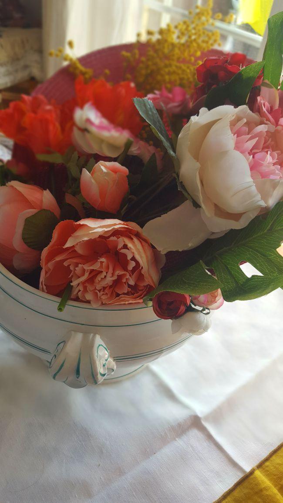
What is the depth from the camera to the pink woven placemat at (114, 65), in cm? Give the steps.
Edge pixels: (46, 98), (215, 49)
Real size parallel to the image plane ≈ 30.8 cm
Apparent size = √((215 - 46)² + (98 - 49)²) = 176 px
Focal length ≈ 400 px
Depth = focal length × real size / apparent size = 400 × 30.8 / 176 = 70.0 cm
